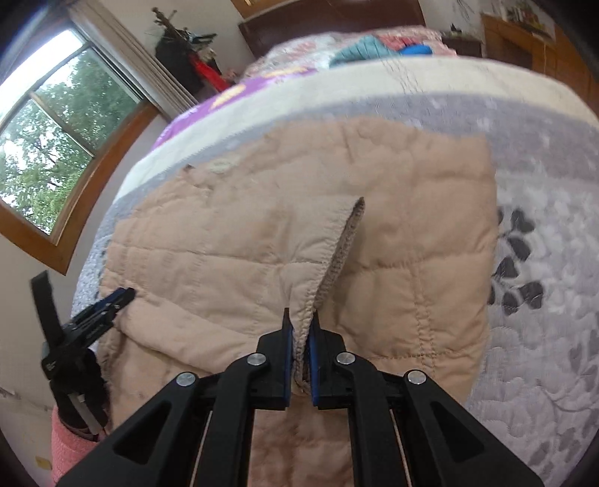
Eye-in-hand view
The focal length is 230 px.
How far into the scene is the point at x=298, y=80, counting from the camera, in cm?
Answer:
Approx. 37.3 cm.
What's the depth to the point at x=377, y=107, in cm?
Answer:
Approx. 23.3 cm.
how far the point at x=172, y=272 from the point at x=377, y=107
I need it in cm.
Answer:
Approx. 30.4 cm.
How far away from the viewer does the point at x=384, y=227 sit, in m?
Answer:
Approx. 0.133 m.
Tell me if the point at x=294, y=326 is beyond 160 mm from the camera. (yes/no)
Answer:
No.
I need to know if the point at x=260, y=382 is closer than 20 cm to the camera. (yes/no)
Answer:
Yes.
